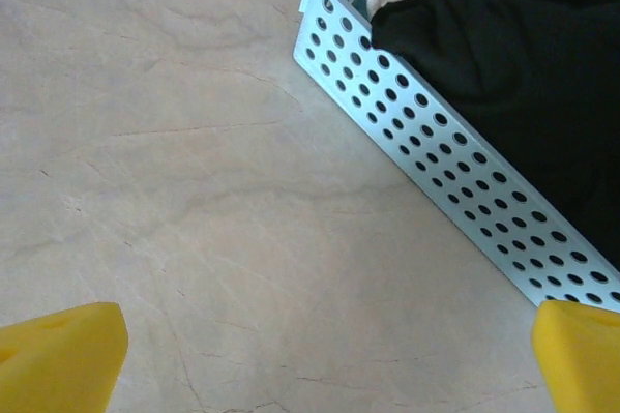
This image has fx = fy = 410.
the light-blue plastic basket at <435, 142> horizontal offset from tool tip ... right: 6.3 cm
